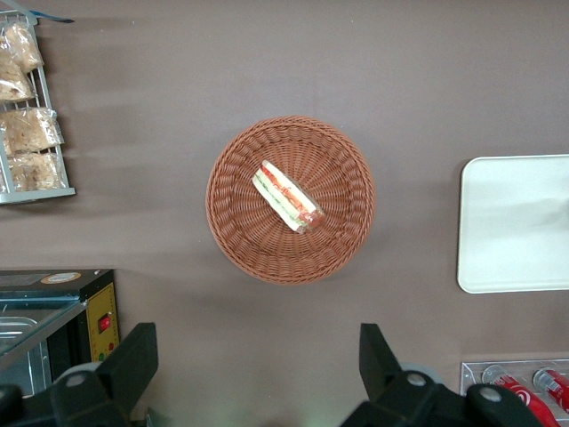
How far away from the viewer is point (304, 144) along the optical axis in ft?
1.93

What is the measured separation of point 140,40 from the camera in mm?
574

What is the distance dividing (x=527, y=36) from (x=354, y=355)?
662mm

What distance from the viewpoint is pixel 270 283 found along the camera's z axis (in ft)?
2.08

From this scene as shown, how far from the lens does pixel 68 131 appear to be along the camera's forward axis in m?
0.59

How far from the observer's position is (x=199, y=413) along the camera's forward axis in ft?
2.24

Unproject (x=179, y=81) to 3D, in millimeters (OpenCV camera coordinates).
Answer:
(-184, -233, 586)

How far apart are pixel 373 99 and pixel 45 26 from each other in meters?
0.56

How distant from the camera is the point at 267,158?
593 mm

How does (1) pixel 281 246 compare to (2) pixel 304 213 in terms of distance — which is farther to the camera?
(1) pixel 281 246

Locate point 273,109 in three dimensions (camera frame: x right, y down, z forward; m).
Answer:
(-0.024, -0.188, 0.598)

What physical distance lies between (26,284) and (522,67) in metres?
0.91

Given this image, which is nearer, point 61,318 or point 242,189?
point 61,318

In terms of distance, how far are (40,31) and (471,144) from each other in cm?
75.6

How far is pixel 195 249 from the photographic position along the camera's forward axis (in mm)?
634

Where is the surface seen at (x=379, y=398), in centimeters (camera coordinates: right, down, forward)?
(2.5, 4.8, 9.2)

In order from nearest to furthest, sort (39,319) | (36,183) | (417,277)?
1. (39,319)
2. (36,183)
3. (417,277)

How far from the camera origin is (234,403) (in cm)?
67.9

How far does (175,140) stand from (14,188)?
249 mm

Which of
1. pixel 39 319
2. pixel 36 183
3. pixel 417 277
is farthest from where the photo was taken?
pixel 417 277

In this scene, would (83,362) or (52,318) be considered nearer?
(52,318)

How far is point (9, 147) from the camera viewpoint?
0.54m

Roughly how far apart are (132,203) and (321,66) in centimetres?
41.1
